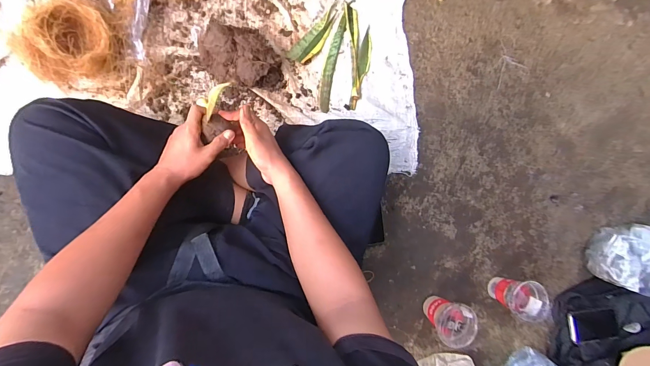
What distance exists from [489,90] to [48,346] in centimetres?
95.9

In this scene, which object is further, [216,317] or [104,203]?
[104,203]

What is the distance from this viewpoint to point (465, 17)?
822 mm

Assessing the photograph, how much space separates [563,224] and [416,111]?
51.8 cm

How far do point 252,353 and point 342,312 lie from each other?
126 mm

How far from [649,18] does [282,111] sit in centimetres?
107.1

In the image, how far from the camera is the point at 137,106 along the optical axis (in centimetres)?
68.0

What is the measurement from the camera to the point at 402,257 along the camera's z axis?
794mm

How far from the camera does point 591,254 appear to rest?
85.0 cm

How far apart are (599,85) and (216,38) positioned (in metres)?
1.017

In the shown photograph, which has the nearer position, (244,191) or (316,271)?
(316,271)

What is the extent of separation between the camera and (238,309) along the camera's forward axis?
1.299 ft

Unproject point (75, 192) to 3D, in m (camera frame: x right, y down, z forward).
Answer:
(-0.342, 0.013, 0.430)

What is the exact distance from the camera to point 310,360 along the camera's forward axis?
329mm

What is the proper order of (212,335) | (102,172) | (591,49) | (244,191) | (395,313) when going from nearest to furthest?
(212,335) < (102,172) < (244,191) < (395,313) < (591,49)

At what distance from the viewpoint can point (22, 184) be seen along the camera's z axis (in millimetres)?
431

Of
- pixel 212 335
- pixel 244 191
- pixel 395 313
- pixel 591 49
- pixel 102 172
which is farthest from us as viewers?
pixel 591 49

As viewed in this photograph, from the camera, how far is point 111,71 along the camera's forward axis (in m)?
0.662

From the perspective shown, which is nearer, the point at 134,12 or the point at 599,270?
the point at 134,12

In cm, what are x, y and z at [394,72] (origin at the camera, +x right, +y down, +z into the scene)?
(17.5, -28.0, 79.5)

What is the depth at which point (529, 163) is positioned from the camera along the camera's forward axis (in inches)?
32.96

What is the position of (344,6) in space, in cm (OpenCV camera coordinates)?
(4.8, -42.7, 76.3)

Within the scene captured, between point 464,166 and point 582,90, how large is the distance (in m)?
0.417
